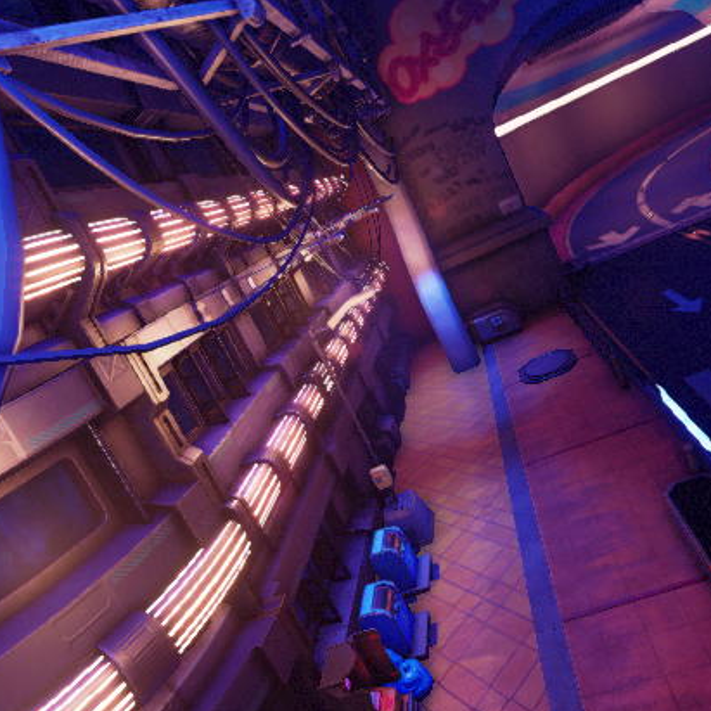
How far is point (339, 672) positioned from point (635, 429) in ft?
29.9

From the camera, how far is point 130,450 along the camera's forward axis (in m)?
8.23

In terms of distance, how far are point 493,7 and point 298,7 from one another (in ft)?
36.4

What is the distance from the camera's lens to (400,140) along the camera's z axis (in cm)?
2327

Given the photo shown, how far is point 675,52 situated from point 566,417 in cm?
5724

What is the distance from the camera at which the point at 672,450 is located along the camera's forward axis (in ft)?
40.6

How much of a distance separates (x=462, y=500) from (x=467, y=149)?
15291 millimetres

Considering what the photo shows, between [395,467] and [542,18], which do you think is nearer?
[395,467]

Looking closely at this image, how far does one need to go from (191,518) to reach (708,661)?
7.65 metres

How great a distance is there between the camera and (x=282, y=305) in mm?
15044

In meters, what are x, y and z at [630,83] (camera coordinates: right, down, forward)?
(28.19, -27.85, 51.91)

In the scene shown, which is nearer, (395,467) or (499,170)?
(395,467)

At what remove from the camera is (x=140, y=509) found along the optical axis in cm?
784

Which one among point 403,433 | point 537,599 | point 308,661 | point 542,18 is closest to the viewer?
point 308,661

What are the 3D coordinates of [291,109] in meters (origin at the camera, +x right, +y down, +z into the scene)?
(-1.23, -4.81, 10.34)

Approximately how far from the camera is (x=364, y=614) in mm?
10910

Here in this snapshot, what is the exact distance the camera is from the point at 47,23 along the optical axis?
1061 centimetres

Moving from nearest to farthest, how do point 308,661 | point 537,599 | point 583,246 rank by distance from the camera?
1. point 308,661
2. point 537,599
3. point 583,246

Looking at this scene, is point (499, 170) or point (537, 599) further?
point (499, 170)

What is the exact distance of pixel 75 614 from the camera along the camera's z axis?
699cm

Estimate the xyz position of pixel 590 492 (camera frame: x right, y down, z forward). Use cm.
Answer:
(531, 298, 1255)

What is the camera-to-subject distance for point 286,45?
930cm

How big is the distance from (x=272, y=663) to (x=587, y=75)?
183ft
